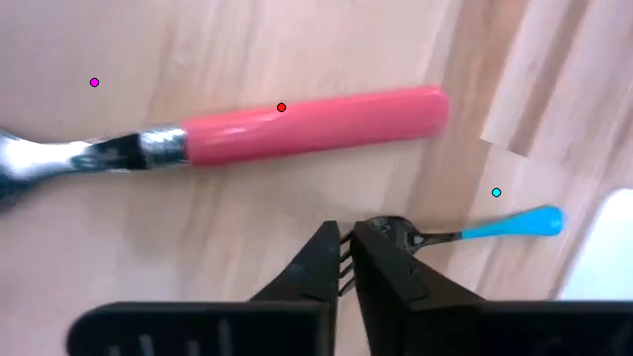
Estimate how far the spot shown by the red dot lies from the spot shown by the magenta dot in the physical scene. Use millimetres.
roughly 46 mm
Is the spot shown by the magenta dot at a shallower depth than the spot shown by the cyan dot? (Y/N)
Y
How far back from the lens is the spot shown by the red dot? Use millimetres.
roughly 94 mm
